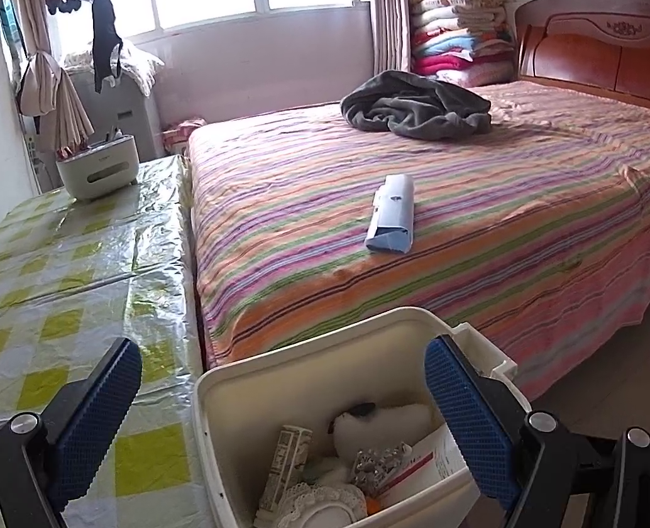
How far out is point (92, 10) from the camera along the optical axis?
1404 millimetres

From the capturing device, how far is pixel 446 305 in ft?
1.471

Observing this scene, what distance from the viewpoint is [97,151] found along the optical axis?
765 mm

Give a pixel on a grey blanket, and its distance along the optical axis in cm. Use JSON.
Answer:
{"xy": [418, 106], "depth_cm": 89.3}

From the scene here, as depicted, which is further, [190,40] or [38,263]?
[190,40]

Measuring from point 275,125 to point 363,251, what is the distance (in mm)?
938

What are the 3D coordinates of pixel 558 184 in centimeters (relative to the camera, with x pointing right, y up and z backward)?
(41.1, 12.9, -57.6)

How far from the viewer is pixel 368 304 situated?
409 millimetres

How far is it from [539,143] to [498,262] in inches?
20.72

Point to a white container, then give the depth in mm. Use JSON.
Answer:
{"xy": [97, 169], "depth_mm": 782}

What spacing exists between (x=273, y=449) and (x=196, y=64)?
8.962 ft

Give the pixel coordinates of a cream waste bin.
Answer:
(217, 464)

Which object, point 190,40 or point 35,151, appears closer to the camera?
point 35,151

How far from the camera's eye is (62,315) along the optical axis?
39.6 cm

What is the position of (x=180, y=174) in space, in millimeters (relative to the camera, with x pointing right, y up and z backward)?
(-365, 227, -919)

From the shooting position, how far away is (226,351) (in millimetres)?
385

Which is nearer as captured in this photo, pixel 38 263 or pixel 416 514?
pixel 416 514

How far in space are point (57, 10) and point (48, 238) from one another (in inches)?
65.59

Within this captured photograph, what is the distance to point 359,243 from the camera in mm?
460

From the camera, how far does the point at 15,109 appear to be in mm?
1232

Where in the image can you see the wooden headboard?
[638,56]
